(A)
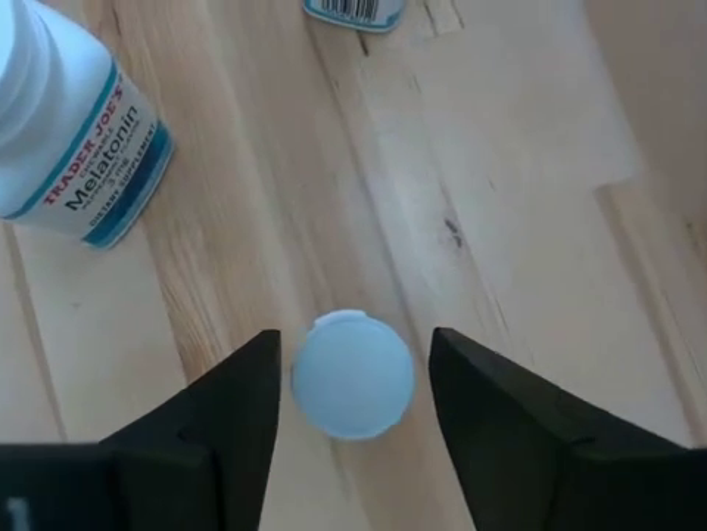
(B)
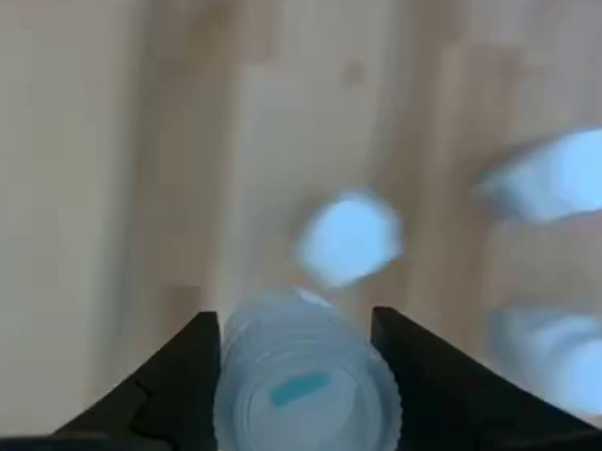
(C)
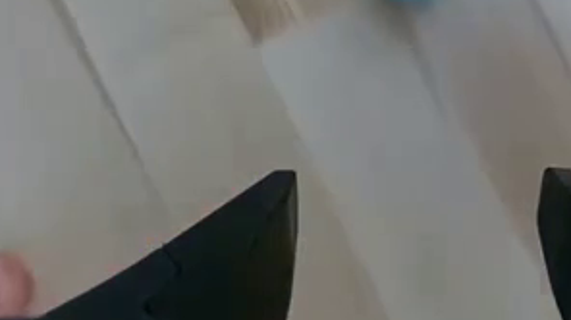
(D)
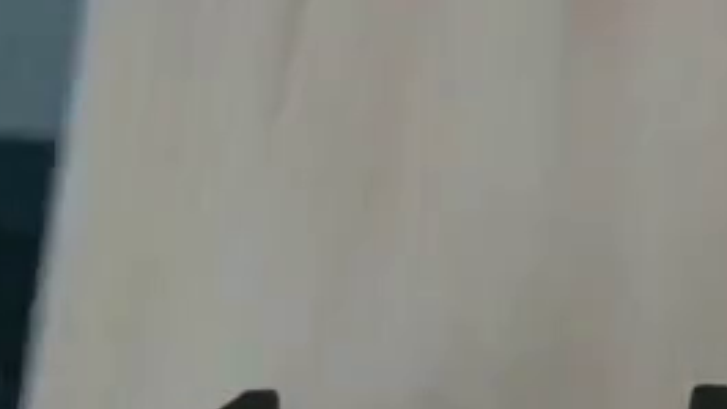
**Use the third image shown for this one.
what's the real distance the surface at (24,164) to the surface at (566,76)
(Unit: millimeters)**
160 mm

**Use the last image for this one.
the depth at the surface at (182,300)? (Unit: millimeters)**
205 mm

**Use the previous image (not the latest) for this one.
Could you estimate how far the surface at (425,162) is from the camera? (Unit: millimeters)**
179 mm

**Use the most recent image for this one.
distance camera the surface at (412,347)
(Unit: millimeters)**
197 mm

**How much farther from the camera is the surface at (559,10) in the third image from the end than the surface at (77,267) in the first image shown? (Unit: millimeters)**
190 mm

